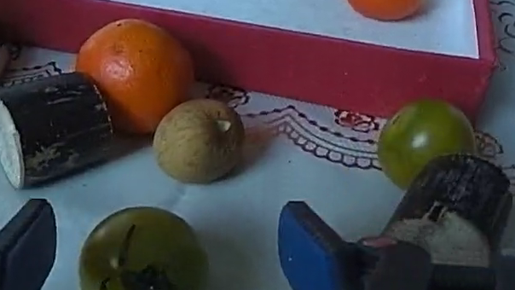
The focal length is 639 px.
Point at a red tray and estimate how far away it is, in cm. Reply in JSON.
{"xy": [271, 51], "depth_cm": 23.9}
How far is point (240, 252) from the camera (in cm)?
18.6
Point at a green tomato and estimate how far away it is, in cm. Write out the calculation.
Position in the image: (143, 266)
Edge pixels: (78, 267), (208, 267)
Span in pixels = 208 − 78 = 130 px
Physical span ≈ 3.3 cm
Depth = focal length × physical span / span in pixels = 639 × 3.3 / 130 = 16.2 cm
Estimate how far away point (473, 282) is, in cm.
7.9
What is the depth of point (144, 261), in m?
0.151
